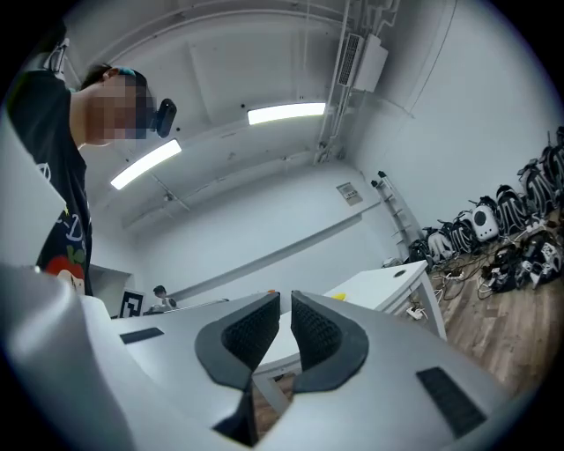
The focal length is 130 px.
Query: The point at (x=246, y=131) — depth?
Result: 2.00 metres
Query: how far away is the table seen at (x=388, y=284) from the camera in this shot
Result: 0.46 metres
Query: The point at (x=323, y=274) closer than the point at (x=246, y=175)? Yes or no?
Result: yes
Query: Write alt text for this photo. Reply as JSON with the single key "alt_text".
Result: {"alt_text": "Tilted fisheye view past a dark two-fingered gripper toward a white table, with a person at the left and a row of black and white gear along the wall at the right."}
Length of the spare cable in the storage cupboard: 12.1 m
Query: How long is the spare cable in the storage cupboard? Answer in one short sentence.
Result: The spare cable is 12.1 m long.
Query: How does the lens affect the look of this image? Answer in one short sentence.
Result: The wide fisheye lens bends straight lines and leaves the corners dark.
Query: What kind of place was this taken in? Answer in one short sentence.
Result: It was taken in an indoor room with white walls, a high white ceiling and a wood-look floor.
